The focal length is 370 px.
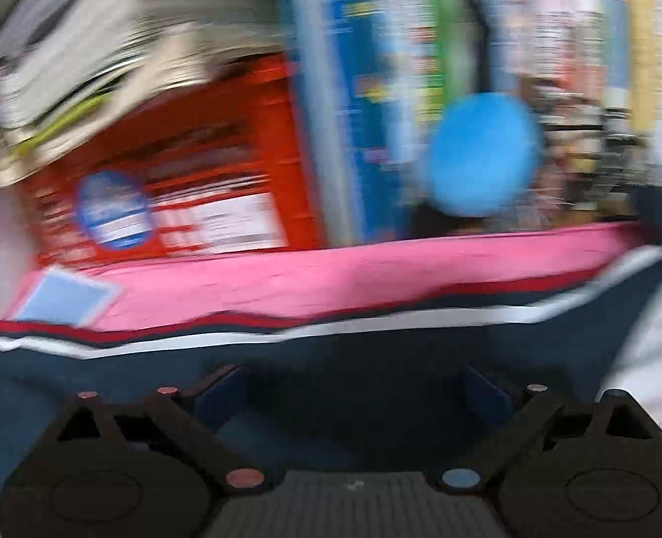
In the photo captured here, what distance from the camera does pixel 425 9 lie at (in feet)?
0.556

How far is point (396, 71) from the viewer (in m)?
0.190

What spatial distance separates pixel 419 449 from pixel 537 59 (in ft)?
0.785

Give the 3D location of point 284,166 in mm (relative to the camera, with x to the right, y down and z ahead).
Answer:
(-29, -63, 218)

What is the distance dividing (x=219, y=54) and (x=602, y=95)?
25.6cm

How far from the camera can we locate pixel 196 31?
0.158 m

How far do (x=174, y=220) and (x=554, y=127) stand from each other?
0.281 meters

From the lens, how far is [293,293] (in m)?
0.211

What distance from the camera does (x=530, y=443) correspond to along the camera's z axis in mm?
64

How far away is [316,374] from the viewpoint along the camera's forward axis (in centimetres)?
15.6

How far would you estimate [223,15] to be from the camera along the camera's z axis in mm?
175

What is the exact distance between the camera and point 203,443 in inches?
2.74

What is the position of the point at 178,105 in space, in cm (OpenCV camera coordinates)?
(-9.5, -10.1, 19.7)

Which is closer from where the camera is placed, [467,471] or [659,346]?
[467,471]

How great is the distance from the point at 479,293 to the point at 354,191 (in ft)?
0.340

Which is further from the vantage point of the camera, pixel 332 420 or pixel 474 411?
pixel 332 420

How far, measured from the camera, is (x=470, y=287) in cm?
17.9

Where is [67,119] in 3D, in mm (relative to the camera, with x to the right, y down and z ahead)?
(-144, -81, 149)

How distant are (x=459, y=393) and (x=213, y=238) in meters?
0.198

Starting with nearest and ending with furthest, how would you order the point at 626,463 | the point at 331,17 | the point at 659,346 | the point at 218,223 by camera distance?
the point at 626,463 < the point at 659,346 < the point at 331,17 < the point at 218,223

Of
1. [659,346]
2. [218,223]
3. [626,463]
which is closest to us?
[626,463]

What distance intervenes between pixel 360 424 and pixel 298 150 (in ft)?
0.519

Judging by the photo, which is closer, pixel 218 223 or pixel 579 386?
pixel 579 386
